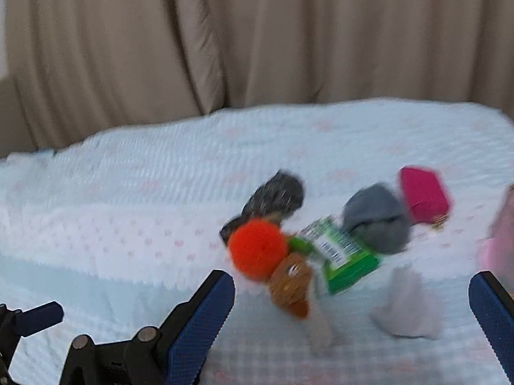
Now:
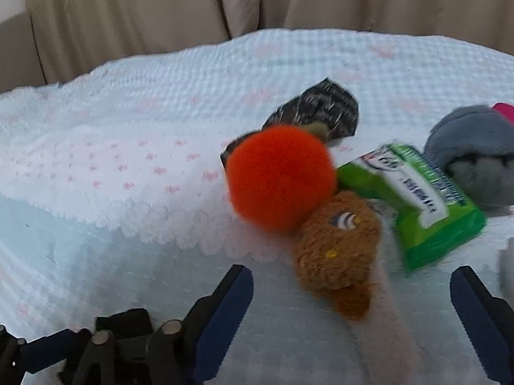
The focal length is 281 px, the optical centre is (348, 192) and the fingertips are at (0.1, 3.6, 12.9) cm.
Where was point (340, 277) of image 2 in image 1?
[290, 298]
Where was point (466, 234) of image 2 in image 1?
[366, 269]
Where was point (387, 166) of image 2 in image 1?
[314, 237]
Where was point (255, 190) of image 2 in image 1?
[246, 259]
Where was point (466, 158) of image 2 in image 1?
[361, 224]
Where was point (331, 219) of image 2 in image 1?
[285, 270]
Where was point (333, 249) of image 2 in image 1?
[287, 285]
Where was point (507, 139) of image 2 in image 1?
[390, 208]
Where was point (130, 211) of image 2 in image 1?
[166, 273]
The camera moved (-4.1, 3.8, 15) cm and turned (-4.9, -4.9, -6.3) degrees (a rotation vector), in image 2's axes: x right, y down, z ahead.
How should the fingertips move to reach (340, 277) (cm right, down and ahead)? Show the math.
Match in image 1: (290, 298)
Lens distortion: too large to triangulate
Depth by eye ≈ 13.3 cm
Right of the camera = (x - centre x) * depth / focal length = (340 - 348) * 13.3 / 281 = -0.4 cm
Down from the camera = (y - centre y) * depth / focal length = (277 - 192) * 13.3 / 281 = 4.0 cm
Offset = (right, down, depth) - fingertips = (-0.4, 4.0, 13.3) - (0.1, 3.6, 12.9) = (-0.5, 0.4, 0.4) cm
Between the fingers? yes
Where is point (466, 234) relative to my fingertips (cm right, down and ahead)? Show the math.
Match in image 1: (366, 269)
Lens distortion: too large to triangulate
Depth by eye ≈ 16.4 cm
Right of the camera ≈ 7.4 cm
Down from the camera ≈ 2.6 cm
Offset = (right, down, depth) - fingertips = (7.4, 2.6, 16.4) - (0.1, 3.6, 12.9) = (7.3, -1.0, 3.5) cm
Between the fingers? no
